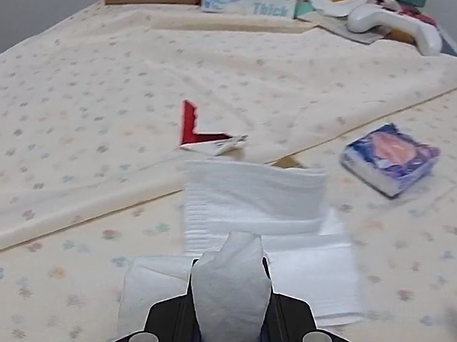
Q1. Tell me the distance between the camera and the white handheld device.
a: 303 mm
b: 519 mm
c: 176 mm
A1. b

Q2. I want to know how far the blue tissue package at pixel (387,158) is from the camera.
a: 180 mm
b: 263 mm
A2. b

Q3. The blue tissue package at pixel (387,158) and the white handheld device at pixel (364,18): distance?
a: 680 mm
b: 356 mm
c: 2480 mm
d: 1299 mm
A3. b

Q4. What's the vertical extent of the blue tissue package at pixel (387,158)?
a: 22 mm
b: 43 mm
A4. a

